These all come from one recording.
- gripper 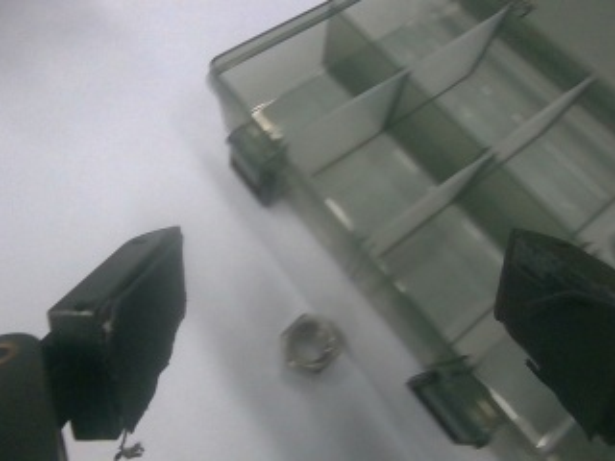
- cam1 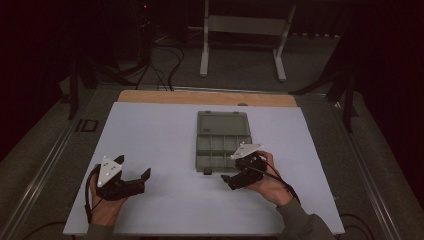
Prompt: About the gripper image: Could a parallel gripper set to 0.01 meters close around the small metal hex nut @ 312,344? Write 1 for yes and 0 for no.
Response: 0

